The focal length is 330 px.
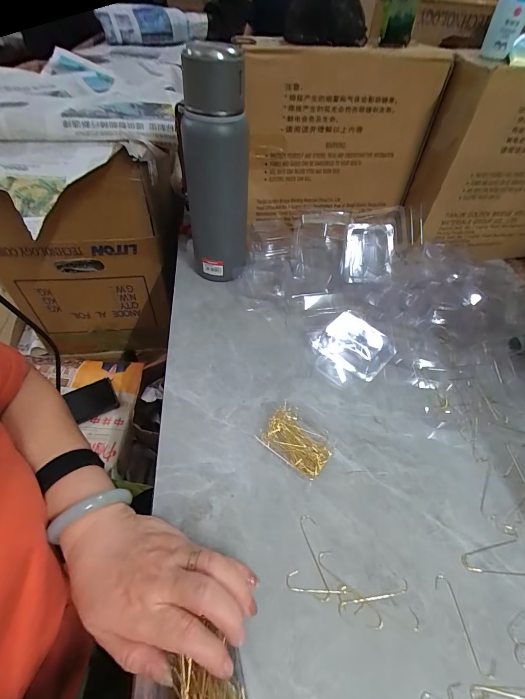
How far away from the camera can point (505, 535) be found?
0.988 ft

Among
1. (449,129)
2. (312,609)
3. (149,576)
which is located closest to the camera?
(149,576)

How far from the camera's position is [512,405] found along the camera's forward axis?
0.40 meters

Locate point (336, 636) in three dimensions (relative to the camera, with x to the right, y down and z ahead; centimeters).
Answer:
(5.6, 21.8, 24.7)

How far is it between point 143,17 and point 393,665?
6.048 ft

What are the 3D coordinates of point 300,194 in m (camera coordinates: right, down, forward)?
(0.060, -0.248, 0.521)

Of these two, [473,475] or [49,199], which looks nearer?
[473,475]

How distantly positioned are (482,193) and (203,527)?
1.967 feet

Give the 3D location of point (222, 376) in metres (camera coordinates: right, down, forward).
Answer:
(-0.049, 0.033, 0.398)

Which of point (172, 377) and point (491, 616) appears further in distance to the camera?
point (172, 377)

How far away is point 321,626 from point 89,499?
0.21 m

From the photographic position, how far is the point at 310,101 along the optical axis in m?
0.42

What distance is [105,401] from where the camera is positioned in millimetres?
676

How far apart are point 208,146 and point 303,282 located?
222 millimetres

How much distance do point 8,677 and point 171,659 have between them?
11.5 cm

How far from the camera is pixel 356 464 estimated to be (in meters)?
0.34

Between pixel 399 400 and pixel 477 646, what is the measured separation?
221 mm

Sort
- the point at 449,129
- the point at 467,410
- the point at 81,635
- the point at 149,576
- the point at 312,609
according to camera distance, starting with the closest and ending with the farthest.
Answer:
the point at 149,576 → the point at 312,609 → the point at 81,635 → the point at 467,410 → the point at 449,129

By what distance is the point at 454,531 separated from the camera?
0.30 m

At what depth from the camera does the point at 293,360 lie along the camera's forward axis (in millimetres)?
427

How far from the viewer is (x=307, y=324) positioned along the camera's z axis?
1.520 ft

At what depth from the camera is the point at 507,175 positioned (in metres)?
0.49

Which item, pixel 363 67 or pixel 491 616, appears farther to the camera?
pixel 363 67
